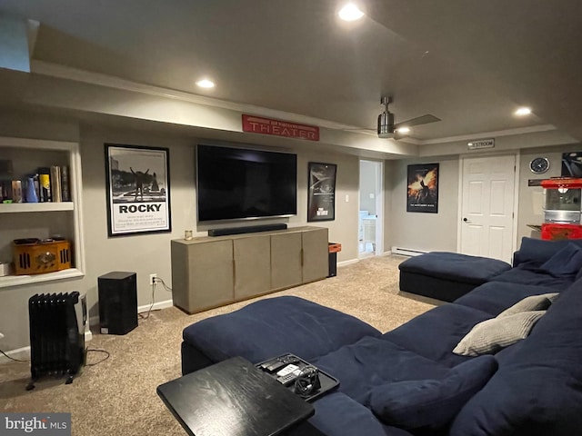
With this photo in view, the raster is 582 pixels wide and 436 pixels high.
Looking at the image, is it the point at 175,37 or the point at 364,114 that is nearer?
the point at 175,37

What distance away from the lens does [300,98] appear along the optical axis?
3.38m

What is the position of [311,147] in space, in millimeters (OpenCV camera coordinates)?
(299, -1029, 4977)

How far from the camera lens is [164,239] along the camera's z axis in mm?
3885

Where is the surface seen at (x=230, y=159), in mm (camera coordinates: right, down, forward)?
(-756, -733, 4262)

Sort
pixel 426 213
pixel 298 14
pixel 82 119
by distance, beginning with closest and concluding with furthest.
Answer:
pixel 298 14
pixel 82 119
pixel 426 213

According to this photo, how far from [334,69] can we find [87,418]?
9.23 ft

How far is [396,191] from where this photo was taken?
688 cm

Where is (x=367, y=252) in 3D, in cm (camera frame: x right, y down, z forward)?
(156, 71, 690)

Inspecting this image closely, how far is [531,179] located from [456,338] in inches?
174

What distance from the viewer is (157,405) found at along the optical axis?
6.96 feet

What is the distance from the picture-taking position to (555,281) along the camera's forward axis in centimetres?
320

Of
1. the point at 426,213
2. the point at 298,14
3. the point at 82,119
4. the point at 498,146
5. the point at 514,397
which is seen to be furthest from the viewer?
the point at 426,213

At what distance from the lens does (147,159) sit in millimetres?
3703

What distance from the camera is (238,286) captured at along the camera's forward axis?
4012 millimetres

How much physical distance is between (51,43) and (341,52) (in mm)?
1820

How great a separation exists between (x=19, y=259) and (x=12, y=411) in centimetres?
118

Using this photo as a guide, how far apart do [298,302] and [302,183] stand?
292 centimetres

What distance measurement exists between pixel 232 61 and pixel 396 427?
2.33 meters

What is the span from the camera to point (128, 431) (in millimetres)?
1880

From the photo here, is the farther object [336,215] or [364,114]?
[336,215]

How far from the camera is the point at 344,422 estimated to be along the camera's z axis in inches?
44.2

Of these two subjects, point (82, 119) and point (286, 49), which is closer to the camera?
point (286, 49)
